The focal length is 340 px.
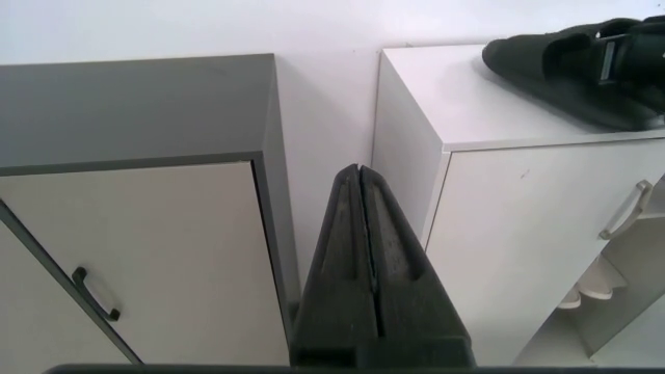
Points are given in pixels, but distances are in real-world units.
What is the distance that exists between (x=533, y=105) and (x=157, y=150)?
0.397 meters

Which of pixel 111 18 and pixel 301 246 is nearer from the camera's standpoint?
pixel 111 18

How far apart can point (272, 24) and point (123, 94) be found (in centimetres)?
22.8

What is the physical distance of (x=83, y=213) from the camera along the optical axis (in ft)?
1.133

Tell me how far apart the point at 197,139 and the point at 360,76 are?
32.8 cm

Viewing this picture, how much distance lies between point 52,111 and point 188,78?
6.13 inches

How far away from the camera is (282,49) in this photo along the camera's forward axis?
532 millimetres

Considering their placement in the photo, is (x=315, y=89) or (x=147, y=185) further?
(x=315, y=89)

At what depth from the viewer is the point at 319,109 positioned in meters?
0.596

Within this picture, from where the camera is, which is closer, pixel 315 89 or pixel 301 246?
pixel 315 89

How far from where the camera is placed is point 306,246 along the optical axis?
0.795 metres

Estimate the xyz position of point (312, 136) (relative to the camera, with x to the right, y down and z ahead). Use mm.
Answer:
(-33, -102, 625)

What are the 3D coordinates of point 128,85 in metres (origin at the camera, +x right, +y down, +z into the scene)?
(-0.259, -0.137, 0.433)

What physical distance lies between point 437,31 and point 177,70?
39.6cm

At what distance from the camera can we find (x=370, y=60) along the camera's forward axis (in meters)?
0.548

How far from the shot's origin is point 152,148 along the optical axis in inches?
12.60

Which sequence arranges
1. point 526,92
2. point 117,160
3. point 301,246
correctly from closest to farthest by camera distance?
point 117,160 < point 526,92 < point 301,246

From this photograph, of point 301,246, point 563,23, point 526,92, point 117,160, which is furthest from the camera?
point 301,246

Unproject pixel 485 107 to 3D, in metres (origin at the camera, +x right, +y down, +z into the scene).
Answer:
(0.172, -0.094, 0.372)

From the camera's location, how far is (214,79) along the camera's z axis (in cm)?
44.5

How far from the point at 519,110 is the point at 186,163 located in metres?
0.347

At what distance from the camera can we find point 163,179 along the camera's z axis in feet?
1.044

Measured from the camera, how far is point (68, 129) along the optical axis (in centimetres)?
35.3
